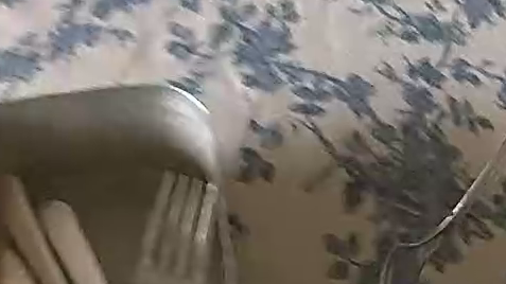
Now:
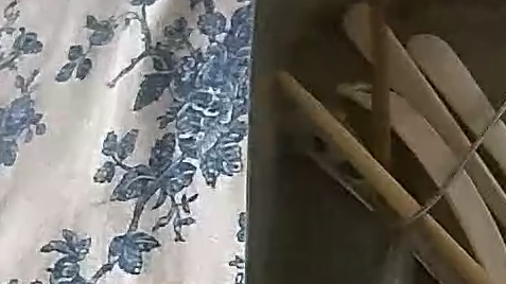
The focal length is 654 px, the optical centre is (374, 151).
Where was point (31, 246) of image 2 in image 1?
out of view
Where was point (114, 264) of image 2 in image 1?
out of view
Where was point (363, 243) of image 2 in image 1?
out of view
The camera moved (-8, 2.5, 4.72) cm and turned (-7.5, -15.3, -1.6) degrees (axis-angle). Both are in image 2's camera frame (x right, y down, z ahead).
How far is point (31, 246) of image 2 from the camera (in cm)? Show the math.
Match in image 1: out of view, so can't triangulate
Depth by eye ≈ 20.8 cm
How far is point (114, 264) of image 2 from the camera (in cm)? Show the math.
Match in image 1: out of view, so can't triangulate
Depth by eye ≈ 20.3 cm
